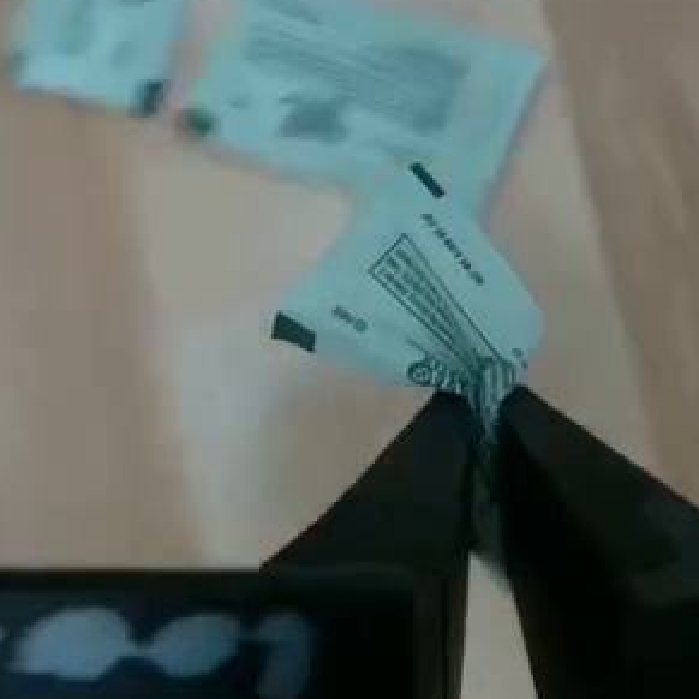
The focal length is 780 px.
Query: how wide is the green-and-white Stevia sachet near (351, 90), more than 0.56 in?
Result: yes
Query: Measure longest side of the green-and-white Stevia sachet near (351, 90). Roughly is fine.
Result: 6 cm
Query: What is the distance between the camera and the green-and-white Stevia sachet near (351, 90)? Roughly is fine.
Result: 15 cm
